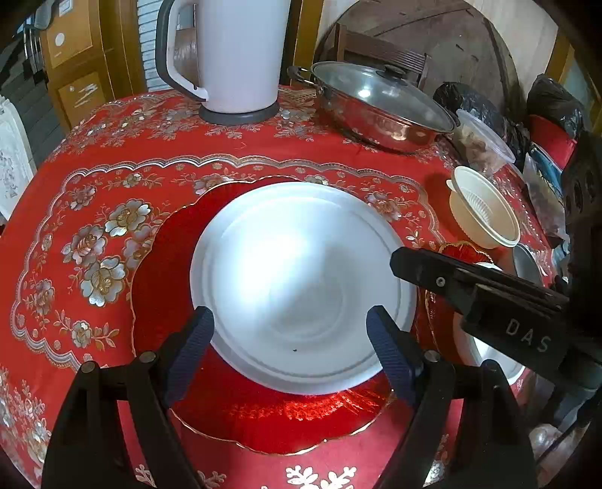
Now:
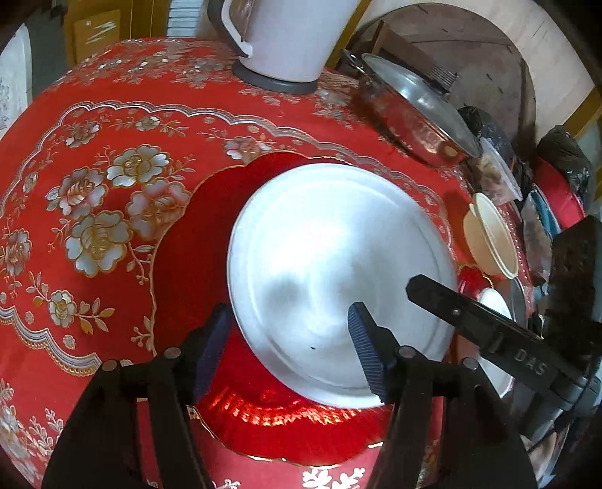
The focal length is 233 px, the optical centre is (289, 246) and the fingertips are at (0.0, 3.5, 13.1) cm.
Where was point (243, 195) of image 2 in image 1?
[199, 227]
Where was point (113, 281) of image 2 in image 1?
[117, 309]
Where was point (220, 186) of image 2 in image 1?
[179, 223]
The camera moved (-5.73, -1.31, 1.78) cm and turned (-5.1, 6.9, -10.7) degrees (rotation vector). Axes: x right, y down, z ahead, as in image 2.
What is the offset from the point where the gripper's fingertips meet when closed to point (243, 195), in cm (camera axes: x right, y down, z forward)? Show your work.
In image 1: (199, 227)
Lens distortion: too large to triangulate
Estimated depth ≈ 13.7 cm
Right of the camera = (x − centre x) × depth / focal length = (243 − 289) × 13.7 / 233 = -2.7 cm
Down from the camera = (y − centre y) × depth / focal length = (195 − 246) × 13.7 / 233 = -3.0 cm
Offset = (right, down, depth) − fingertips = (-2.7, -3.0, 13.7) − (0.0, 3.5, 13.1) = (-2.7, -6.5, 0.6) cm
Would the fingertips close on that exact spot? no
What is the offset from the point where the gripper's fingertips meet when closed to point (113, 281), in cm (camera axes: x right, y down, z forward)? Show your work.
In image 1: (117, 309)
Lens distortion: too large to triangulate
Estimated depth ≈ 12.7 cm
Right of the camera ≈ -12.3 cm
Down from the camera ≈ 2.5 cm
Offset = (right, down, depth) − fingertips = (-12.3, 2.5, 12.7) − (0.0, 3.5, 13.1) = (-12.3, -1.0, -0.4) cm
Would the fingertips close on that exact spot? no
